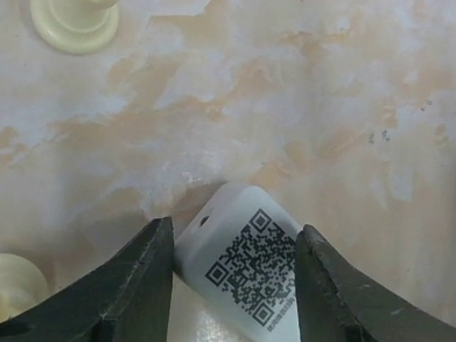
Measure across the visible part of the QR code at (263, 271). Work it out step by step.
Actual size ≈ 2.5 cm
Edge pixels: (237, 304), (291, 238)
Size in the image = √((291 − 237)² + (304 − 238)²) = 85 px
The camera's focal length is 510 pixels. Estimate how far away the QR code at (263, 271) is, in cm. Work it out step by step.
Depth = focal length × actual size ÷ size in the image = 510 × 2.5 ÷ 85 = 15.0 cm
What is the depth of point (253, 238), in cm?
14.8
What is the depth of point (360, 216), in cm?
19.0
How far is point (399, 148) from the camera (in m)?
0.200
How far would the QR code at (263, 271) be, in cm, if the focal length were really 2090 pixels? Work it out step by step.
Depth = focal length × actual size ÷ size in the image = 2090 × 2.5 ÷ 85 = 61.5 cm
